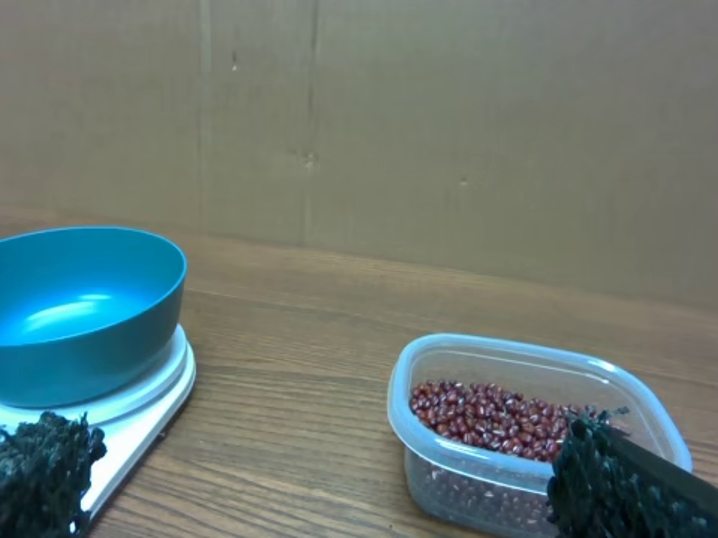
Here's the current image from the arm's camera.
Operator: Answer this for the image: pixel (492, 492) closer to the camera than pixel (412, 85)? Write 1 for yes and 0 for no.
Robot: 1
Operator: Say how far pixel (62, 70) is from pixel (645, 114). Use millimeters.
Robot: about 701 mm
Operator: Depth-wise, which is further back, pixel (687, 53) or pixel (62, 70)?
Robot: pixel (62, 70)
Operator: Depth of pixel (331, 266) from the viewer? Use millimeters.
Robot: about 604 mm
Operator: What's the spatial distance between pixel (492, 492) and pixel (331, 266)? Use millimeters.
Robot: about 382 mm
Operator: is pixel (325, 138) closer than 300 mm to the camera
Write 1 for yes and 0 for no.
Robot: 0
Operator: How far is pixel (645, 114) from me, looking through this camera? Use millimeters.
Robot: about 520 mm
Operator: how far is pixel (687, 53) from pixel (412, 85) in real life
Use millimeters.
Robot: about 268 mm
